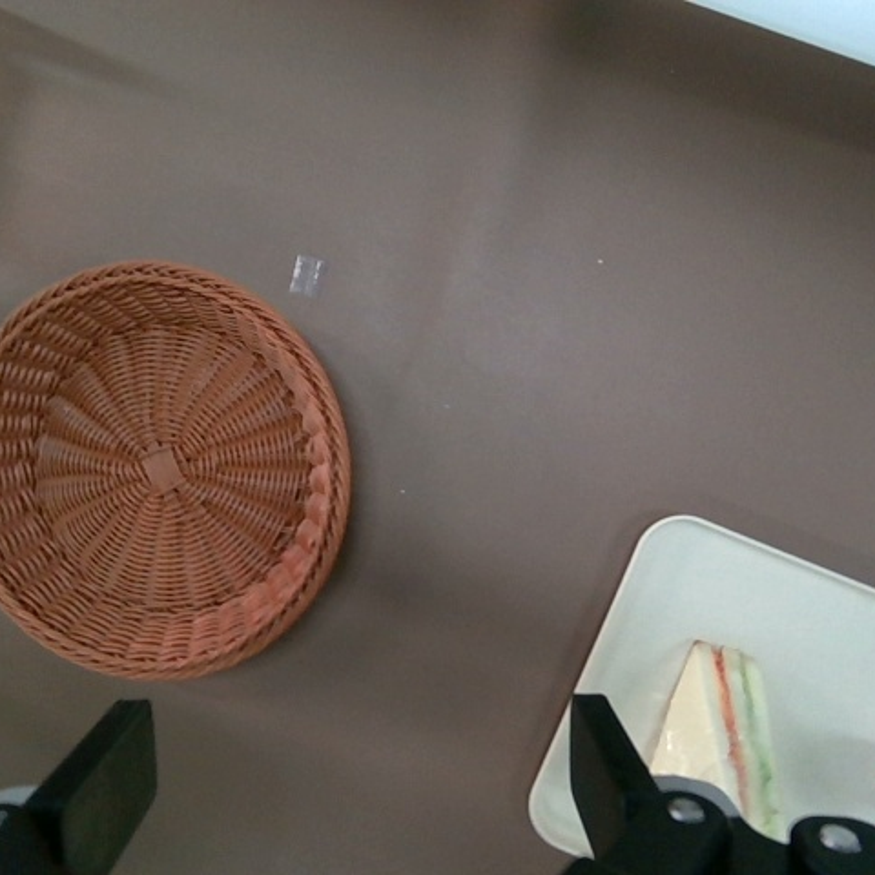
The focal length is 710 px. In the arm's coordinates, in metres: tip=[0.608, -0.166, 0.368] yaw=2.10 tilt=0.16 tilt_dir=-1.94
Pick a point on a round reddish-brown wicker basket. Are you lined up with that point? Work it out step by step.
Round reddish-brown wicker basket: at (152, 463)
Going straight down, the gripper lands at: (439, 496)
Gap right in the picture ≈ -0.216 m
Gap up in the picture ≈ 0.027 m
Picture right, in the arm's axes = (cos(yaw), sin(yaw)) = (cos(2.10), sin(2.10)) = (-0.505, 0.863)
Picture up, in the arm's axes = (-sin(yaw), cos(yaw)) = (-0.863, -0.505)
Move = gap right × picture right + gap up × picture up = -0.216 × (-0.505, 0.863) + 0.027 × (-0.863, -0.505) = (0.086, -0.200) m
New position = tip + move = (0.608, -0.166) + (0.086, -0.200) = (0.694, -0.366) m
Length of the move = √(0.086² + (-0.200)²) = 0.218 m
Lined up (within 0.02 m)? 0.218 ≥ 0.02, so no
